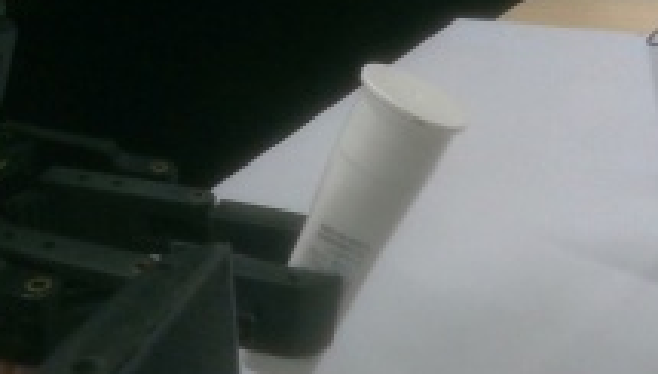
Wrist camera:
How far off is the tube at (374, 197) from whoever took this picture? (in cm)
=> 16.6
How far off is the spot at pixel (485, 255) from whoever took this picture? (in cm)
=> 33.9
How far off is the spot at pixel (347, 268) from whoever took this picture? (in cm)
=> 17.1
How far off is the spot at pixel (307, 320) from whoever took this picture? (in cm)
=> 16.5
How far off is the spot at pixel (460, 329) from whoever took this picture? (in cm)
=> 30.4
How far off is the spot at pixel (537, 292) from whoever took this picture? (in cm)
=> 30.2
